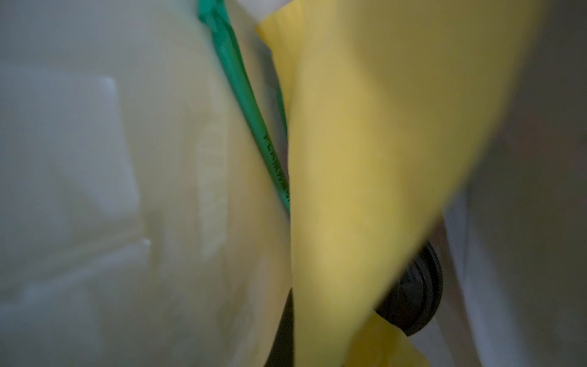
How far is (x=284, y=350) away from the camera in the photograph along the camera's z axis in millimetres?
66

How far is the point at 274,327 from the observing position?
0.147m

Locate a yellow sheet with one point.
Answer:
(381, 158)

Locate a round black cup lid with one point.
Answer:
(412, 292)

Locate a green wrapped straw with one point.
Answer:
(241, 94)
